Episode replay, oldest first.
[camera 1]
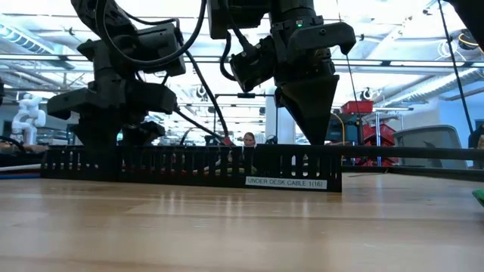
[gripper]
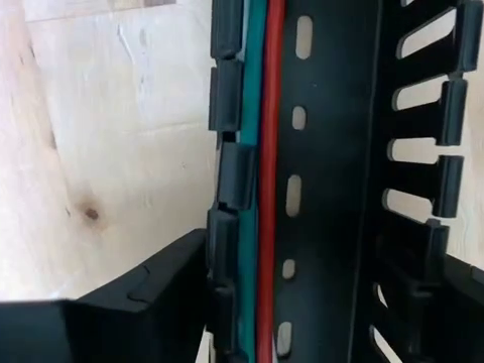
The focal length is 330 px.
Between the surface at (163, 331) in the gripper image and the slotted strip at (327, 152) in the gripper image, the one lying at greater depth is the slotted strip at (327, 152) in the gripper image.
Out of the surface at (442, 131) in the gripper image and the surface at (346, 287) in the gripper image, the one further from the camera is the surface at (346, 287) in the gripper image.
